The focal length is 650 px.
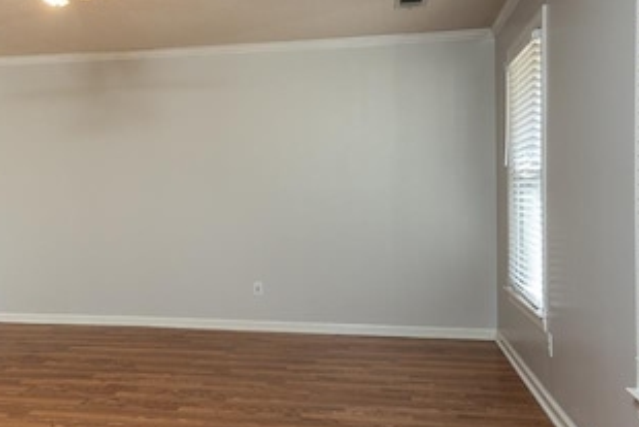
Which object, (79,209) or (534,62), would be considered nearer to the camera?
(534,62)

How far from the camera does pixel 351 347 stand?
16.9ft

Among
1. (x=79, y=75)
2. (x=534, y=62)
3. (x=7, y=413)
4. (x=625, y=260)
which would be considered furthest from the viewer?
(x=79, y=75)

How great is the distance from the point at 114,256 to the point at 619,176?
4506 mm

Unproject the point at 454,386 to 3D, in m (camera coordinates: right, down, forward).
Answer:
(0.82, 1.08, 4.16)

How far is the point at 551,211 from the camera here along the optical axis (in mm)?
3609

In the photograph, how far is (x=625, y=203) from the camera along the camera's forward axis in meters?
2.48

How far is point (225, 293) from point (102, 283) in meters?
1.19

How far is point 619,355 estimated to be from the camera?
2572mm

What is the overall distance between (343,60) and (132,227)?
2389 millimetres

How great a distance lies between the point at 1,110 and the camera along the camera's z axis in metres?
5.93

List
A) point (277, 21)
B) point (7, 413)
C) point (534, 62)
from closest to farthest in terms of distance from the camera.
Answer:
1. point (7, 413)
2. point (534, 62)
3. point (277, 21)

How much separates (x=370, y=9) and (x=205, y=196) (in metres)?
2.15

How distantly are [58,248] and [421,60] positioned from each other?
144 inches

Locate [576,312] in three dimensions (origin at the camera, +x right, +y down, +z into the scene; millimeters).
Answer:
(1151, 458, 3146)

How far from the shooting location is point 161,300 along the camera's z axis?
5850 mm

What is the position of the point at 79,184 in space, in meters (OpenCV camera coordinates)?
(-2.27, -0.27, 5.90)

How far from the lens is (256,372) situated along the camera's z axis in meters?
4.40

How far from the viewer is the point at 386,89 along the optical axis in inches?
222

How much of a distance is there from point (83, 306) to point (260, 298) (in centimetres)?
171

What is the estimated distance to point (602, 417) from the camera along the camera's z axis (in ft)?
9.07

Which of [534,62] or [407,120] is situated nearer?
[534,62]

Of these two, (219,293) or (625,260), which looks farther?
(219,293)
